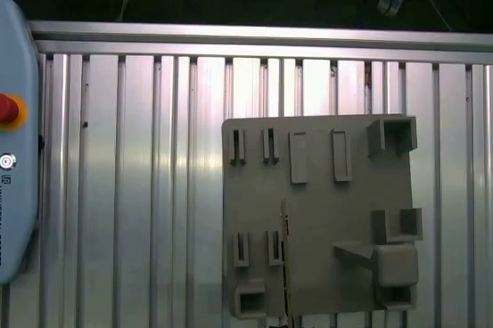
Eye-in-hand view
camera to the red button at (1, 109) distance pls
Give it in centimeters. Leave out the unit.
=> 33.3
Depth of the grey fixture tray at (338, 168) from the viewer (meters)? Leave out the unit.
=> 0.382
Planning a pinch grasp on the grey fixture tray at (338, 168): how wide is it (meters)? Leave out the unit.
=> 0.204
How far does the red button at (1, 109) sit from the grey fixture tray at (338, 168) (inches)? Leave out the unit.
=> 13.3
